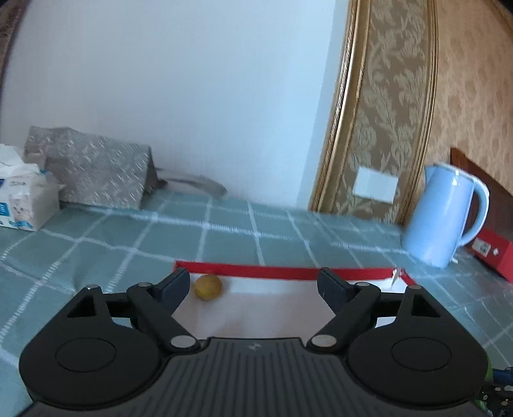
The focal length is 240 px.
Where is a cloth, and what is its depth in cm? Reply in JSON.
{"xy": [114, 249], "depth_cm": 28.1}
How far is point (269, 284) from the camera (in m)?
0.272
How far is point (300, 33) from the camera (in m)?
0.580
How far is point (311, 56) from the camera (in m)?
0.613
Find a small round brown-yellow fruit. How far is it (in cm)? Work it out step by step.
Location: (207, 285)
Endpoints: (194, 287), (222, 287)
Size in the image = 222 − 194 = 28 px
True size ≈ 2.9 cm
Depth = focal length × true size ÷ size in the image = 240 × 2.9 ÷ 28 = 24.9 cm
